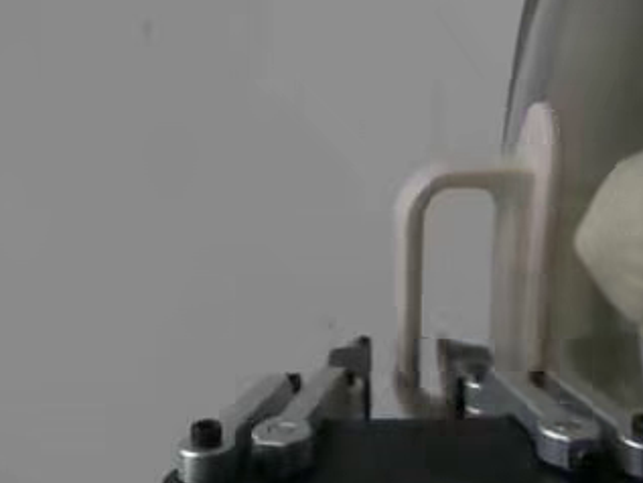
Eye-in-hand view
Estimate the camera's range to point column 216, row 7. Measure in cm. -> 49.5 centimeters
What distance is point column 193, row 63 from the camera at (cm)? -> 50.2 centimeters
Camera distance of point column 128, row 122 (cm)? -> 51.3 centimeters
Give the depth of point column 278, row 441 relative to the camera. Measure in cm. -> 15.8 centimeters
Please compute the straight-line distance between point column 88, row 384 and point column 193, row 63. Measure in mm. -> 267 millimeters
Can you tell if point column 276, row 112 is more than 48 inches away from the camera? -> nope
